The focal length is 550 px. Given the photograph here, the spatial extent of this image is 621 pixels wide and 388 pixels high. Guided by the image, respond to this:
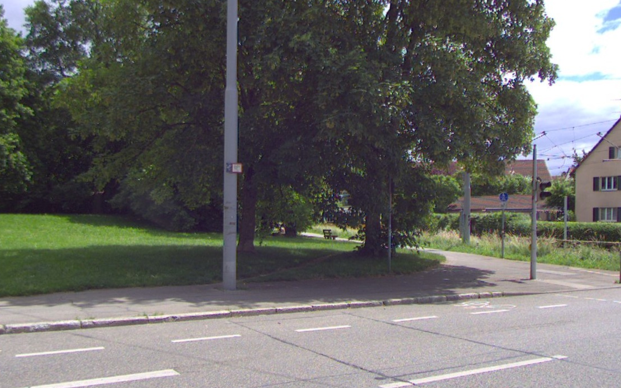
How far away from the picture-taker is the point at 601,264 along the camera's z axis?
72.9 feet

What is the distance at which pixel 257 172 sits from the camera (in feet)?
52.4

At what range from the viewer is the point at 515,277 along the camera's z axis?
1594cm

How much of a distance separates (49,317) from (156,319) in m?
1.63

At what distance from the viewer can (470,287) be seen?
13378 millimetres

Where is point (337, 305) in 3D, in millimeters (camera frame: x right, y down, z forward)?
(519, 2092, 10707)

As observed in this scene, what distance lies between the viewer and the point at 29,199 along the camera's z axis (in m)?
44.0

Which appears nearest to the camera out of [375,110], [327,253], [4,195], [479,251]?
[375,110]

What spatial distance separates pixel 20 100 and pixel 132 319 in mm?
35424

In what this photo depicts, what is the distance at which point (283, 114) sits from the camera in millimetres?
15959

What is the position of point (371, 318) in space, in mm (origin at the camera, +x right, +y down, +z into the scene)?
(996, 1976, 9062)

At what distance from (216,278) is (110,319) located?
539 centimetres

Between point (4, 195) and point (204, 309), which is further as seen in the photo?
point (4, 195)

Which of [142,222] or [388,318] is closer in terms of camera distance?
[388,318]

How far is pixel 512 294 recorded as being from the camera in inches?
513

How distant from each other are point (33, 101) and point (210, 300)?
1247 inches

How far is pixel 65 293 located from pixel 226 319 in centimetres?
356

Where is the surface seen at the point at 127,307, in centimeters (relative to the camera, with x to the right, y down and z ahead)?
(-310, 185, 898)

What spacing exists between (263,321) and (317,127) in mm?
5314

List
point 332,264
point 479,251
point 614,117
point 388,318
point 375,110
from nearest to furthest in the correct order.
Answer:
point 388,318
point 375,110
point 332,264
point 479,251
point 614,117

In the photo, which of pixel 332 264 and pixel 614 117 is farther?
pixel 614 117

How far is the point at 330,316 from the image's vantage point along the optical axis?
30.5 ft

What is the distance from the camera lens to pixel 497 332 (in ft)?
26.9
